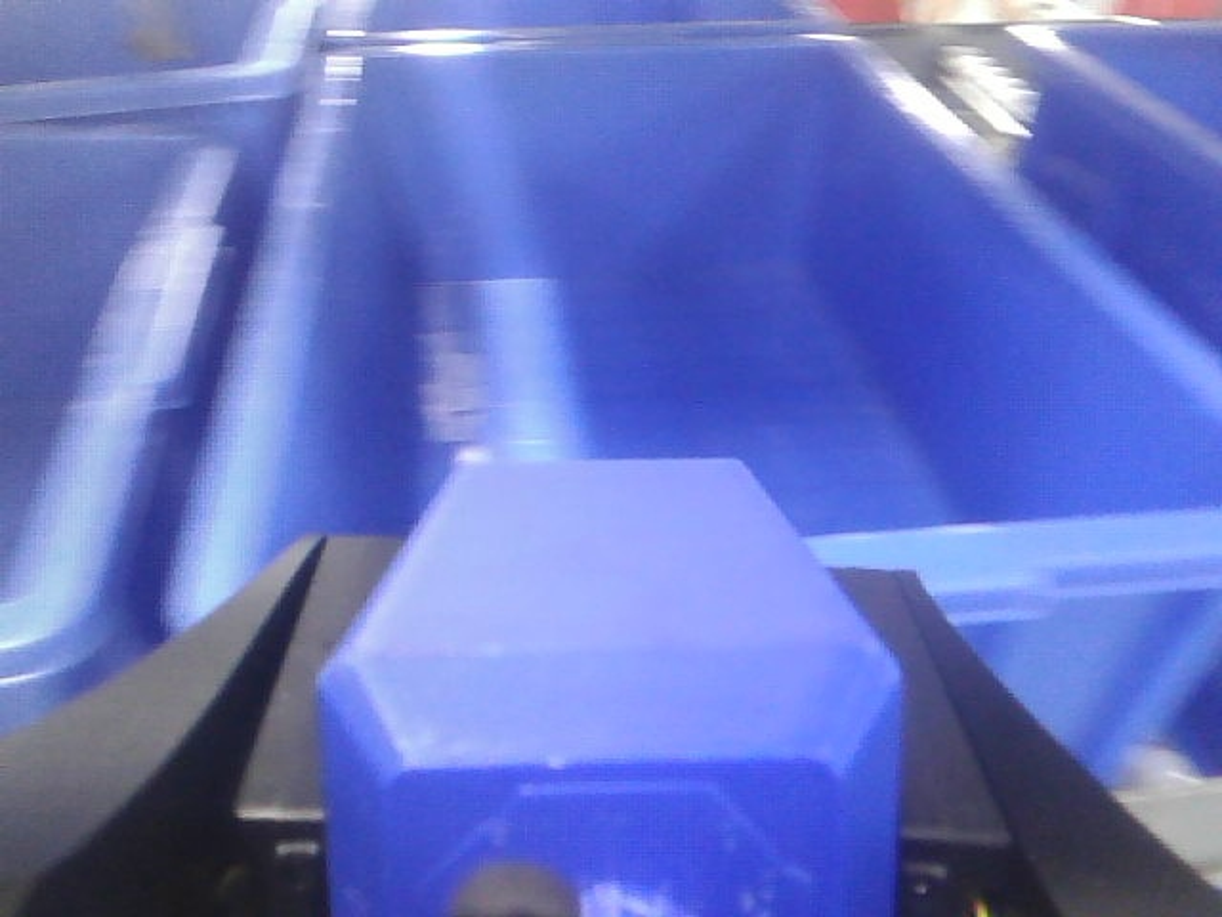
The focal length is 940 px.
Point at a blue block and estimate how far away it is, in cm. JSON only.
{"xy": [608, 682], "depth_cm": 6.9}
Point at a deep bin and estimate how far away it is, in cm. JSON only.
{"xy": [111, 266], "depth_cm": 54.2}
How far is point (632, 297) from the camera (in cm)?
70.3
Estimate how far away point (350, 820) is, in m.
0.068
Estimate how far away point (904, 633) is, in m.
0.097
